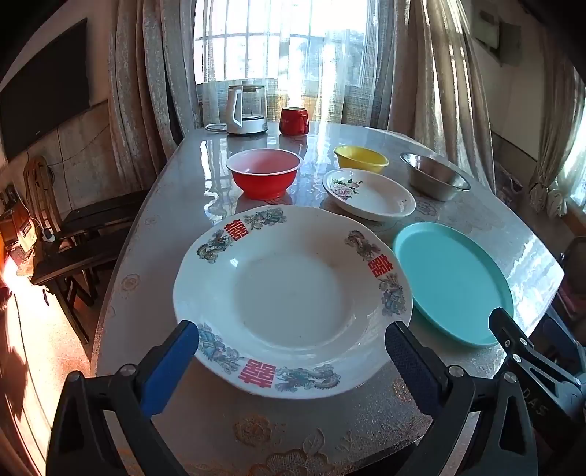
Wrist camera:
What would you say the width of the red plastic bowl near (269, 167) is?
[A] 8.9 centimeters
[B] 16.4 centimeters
A
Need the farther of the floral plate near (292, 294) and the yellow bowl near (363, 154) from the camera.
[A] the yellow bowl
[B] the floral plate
A
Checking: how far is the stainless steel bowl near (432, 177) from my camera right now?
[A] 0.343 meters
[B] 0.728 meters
A
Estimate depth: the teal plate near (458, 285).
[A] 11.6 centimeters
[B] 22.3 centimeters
B
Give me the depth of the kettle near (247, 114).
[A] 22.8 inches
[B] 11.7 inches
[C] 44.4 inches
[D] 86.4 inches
A
